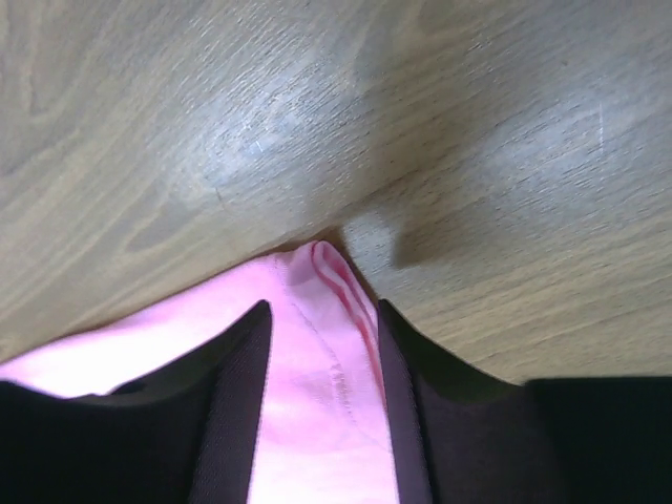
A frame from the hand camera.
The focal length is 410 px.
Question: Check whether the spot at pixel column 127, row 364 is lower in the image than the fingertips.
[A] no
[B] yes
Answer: B

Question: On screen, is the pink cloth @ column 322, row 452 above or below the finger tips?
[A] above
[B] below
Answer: B

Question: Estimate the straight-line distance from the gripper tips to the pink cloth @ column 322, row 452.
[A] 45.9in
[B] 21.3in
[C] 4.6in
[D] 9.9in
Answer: C

